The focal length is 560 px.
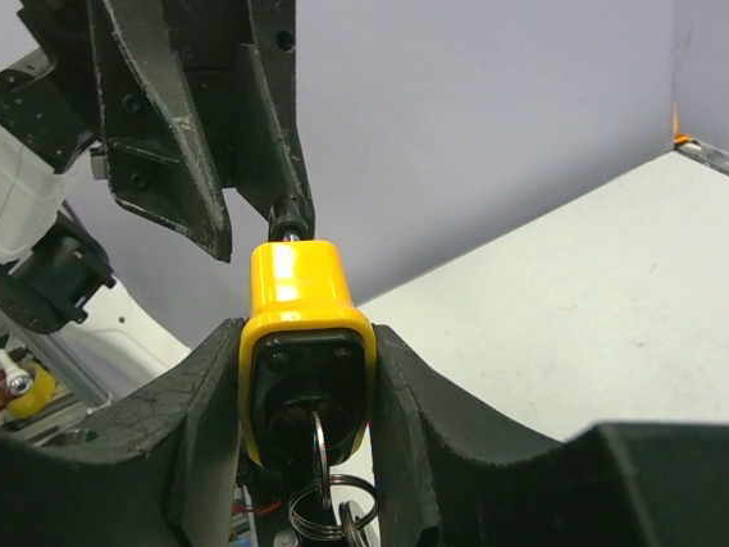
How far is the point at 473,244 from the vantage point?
95.0 centimetres

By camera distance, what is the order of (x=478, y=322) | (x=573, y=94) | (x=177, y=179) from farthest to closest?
(x=573, y=94) > (x=478, y=322) > (x=177, y=179)

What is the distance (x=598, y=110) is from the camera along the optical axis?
2.912 feet

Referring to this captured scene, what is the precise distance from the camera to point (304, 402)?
0.12 metres

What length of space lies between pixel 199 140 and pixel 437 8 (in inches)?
25.38

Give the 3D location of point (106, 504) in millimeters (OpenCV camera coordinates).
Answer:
(-23, 21, 49)

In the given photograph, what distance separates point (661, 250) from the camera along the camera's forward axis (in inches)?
30.20

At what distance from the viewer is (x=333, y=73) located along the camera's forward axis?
0.73 metres

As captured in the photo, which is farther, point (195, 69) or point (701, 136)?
point (701, 136)

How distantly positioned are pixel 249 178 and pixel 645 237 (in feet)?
2.39

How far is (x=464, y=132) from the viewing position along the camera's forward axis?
2.738 feet

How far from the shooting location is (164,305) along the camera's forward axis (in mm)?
840

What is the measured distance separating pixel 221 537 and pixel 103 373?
32.99 inches

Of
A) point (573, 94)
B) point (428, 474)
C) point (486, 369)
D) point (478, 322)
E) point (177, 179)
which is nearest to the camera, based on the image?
point (428, 474)

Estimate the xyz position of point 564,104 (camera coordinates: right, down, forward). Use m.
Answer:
(0.300, -0.256, 0.861)

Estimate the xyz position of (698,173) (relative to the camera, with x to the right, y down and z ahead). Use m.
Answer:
(0.493, -0.148, 0.859)

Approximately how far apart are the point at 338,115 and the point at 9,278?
0.46 metres

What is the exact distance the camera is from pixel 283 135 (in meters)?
0.19

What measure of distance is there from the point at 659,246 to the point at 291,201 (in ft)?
2.38

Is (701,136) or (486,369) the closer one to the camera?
(486,369)

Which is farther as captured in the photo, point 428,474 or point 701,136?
point 701,136

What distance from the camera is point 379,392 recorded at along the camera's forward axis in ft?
0.38

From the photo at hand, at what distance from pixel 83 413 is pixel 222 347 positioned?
0.93 meters
